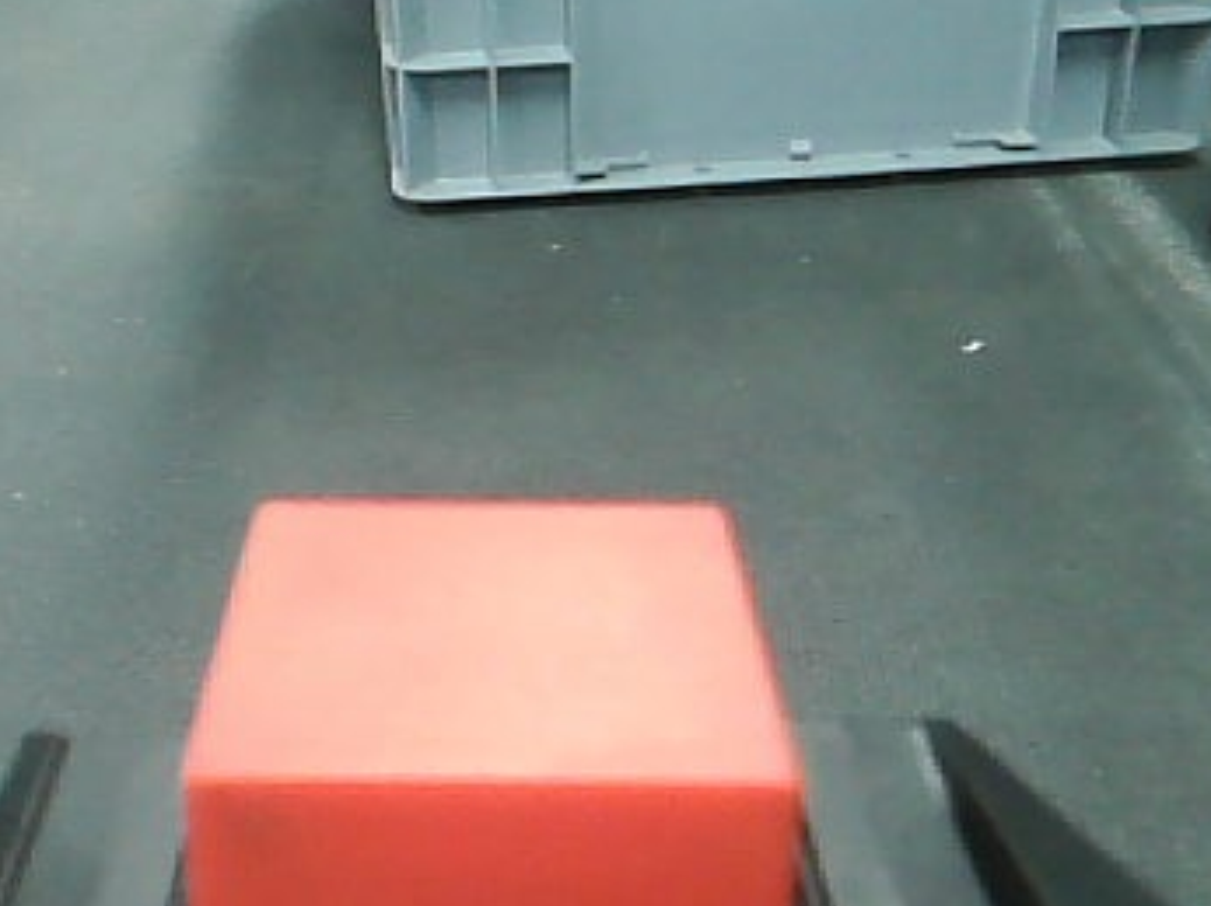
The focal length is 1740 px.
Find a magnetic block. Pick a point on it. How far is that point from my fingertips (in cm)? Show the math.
Where the fingertips would meet: pixel (469, 807), depth ≈ 12.0 cm
Magnetic block: pixel (495, 781), depth ≈ 8.9 cm
Ahead = object depth - fingertip depth = 8.9 - 12.0 = -3.1 cm
Right of the fingertips ≈ 0.1 cm
Down from the fingertips ≈ -0.9 cm
Distance = √(ahead² + right² + down²) = √((-3.1)² + 0.1² + (-0.9)²) = 3.2 cm
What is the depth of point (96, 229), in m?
0.84
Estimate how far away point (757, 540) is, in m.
0.57
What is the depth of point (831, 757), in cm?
11.9
